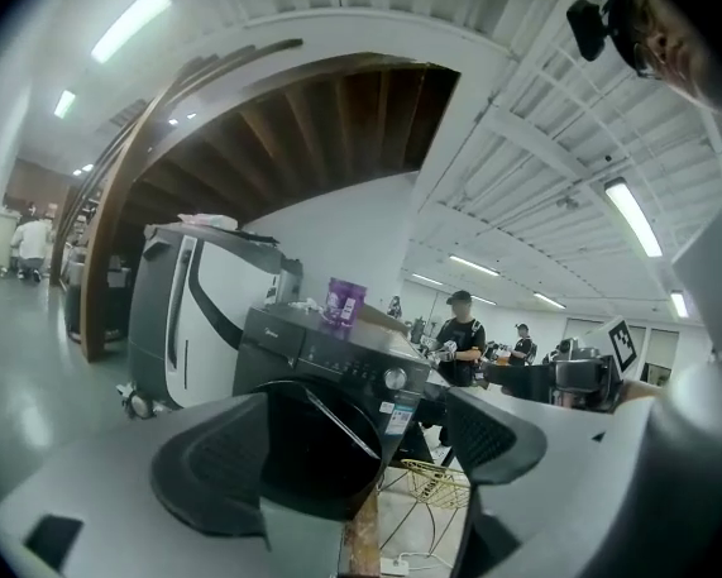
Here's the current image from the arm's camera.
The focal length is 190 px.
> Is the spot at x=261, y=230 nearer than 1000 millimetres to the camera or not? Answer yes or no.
No.
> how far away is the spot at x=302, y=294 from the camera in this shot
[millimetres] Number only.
1875
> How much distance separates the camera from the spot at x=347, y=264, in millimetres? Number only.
1920
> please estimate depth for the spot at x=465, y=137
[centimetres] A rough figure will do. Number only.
116
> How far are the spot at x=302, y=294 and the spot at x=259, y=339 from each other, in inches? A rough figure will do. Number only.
55
